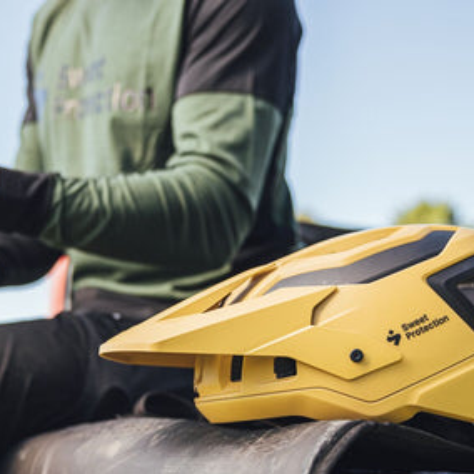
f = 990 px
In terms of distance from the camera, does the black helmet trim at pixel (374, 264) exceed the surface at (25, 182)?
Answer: no
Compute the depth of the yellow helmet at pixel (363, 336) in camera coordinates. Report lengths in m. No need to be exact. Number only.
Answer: 0.73
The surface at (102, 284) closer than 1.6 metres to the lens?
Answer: yes
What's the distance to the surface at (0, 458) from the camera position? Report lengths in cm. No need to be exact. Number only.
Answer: 95
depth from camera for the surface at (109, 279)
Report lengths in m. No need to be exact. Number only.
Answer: 1.16
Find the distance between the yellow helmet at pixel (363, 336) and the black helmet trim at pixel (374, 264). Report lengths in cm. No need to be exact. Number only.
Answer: 6
